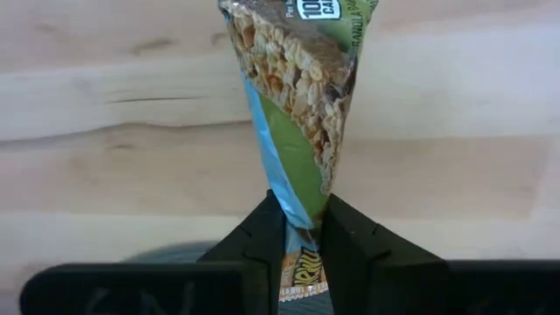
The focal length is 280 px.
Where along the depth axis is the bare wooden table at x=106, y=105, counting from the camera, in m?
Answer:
I'd say 0.146 m.
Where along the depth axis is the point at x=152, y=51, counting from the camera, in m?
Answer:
I'd say 0.131 m.
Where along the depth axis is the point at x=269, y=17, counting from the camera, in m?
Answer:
I'd say 0.070 m.
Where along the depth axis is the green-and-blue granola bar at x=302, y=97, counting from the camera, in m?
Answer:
I'd say 0.074 m.
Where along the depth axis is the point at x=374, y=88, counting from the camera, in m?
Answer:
I'd say 0.122 m.
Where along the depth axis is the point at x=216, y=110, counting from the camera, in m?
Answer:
I'd say 0.137 m.
